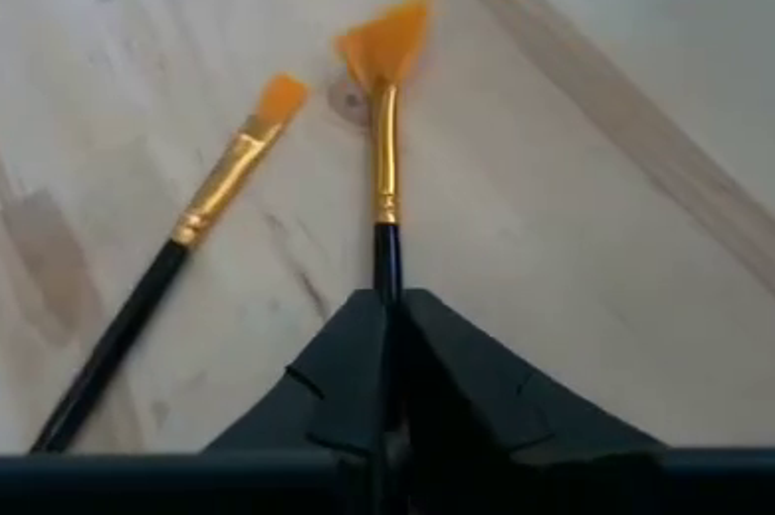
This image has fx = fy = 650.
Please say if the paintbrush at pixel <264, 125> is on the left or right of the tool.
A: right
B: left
B
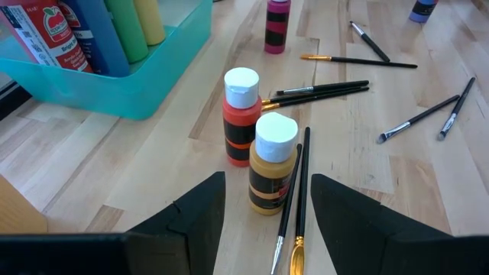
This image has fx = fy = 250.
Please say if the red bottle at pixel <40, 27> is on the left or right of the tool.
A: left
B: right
A
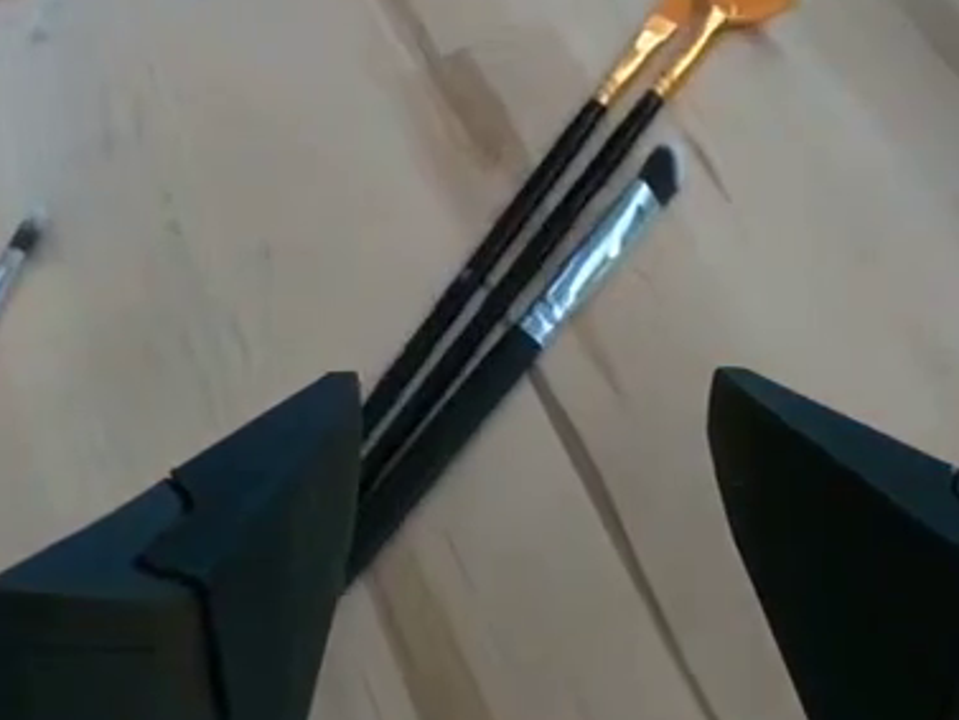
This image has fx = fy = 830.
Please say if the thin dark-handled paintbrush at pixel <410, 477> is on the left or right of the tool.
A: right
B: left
B
